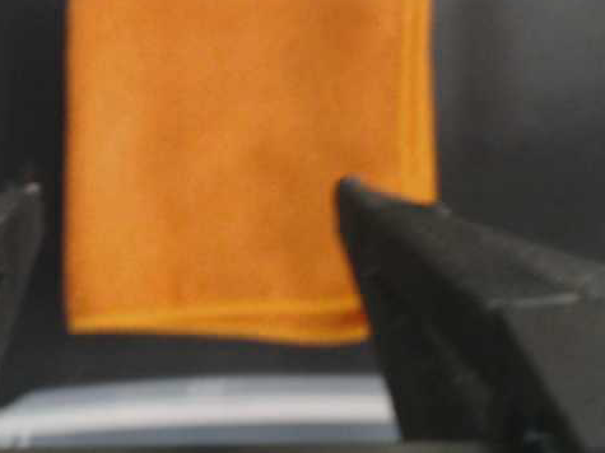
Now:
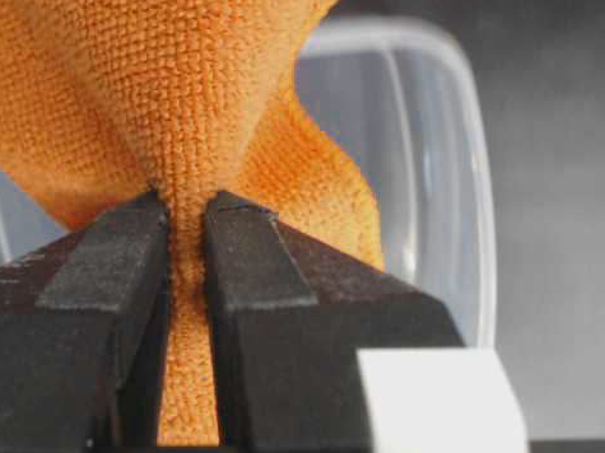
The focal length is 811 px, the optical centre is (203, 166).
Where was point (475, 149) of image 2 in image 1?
out of view
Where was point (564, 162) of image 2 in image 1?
out of view
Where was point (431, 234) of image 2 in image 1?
out of view
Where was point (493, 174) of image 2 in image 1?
out of view
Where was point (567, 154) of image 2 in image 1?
out of view
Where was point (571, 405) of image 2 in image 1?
out of view
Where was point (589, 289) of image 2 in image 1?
out of view
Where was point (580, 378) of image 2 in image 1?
out of view
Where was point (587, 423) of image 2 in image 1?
out of view
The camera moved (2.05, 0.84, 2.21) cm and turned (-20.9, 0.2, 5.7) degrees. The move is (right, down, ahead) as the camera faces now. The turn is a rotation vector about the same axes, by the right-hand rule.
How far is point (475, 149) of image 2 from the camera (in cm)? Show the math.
In image 1: out of view, so can't triangulate
Depth by eye ~ 33.8 cm
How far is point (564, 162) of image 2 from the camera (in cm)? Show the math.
In image 1: out of view, so can't triangulate
Depth by eye ~ 34.1 cm
